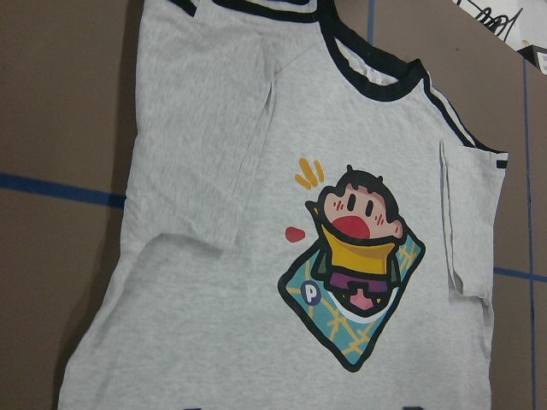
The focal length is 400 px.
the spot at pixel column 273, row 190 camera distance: 14.7 in
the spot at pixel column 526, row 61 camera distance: 28.7 in
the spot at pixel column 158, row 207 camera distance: 11.6 in
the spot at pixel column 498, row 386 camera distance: 21.7 in
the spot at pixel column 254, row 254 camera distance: 13.9 in
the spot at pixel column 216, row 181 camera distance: 13.2 in
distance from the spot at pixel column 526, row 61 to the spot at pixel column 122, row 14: 28.6 in
